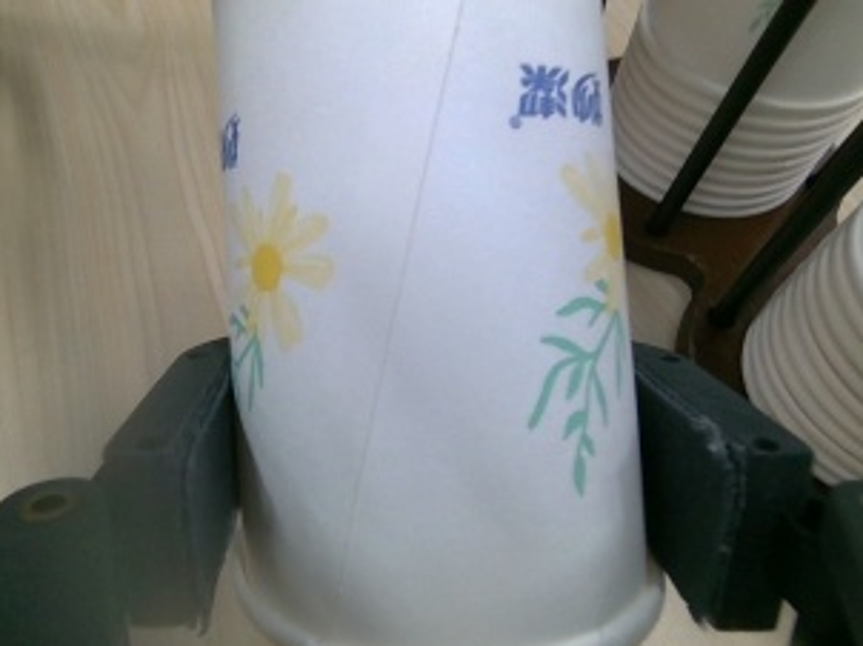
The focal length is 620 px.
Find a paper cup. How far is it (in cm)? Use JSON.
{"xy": [444, 561], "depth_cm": 5.8}
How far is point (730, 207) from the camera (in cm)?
20.3
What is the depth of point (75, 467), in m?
0.180
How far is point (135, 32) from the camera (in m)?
0.286
